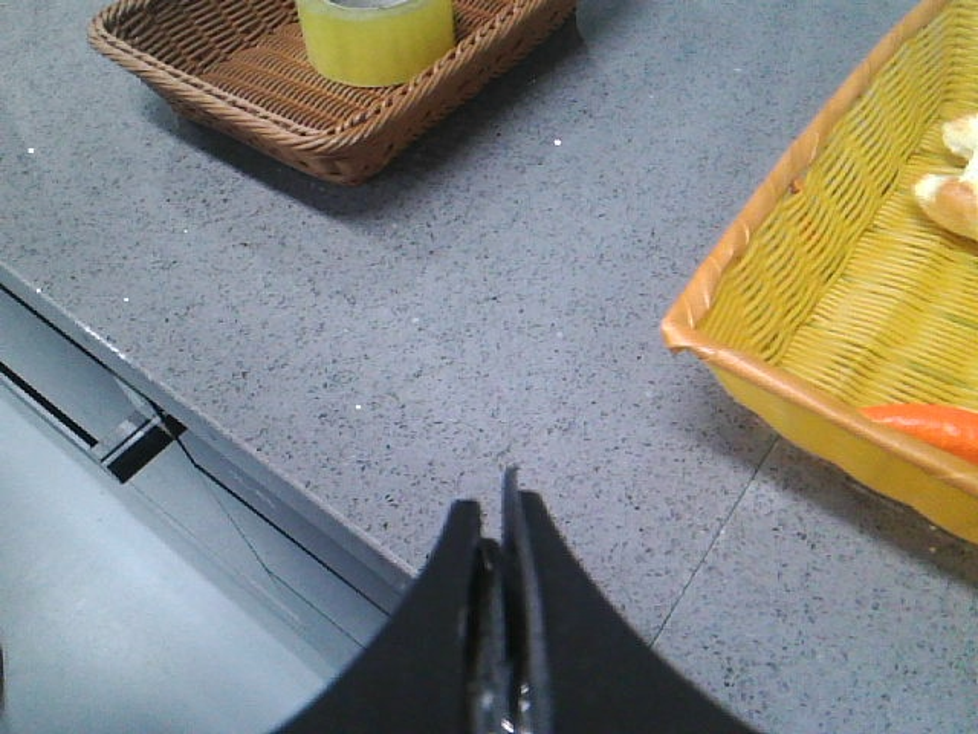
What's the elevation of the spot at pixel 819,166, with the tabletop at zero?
about 5.2 centimetres
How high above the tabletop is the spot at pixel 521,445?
about 0.0 centimetres
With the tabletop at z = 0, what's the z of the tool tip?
about 20.1 centimetres
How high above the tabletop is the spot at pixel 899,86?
about 5.1 centimetres
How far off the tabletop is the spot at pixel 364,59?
about 3.6 centimetres
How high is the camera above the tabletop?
about 31.2 centimetres
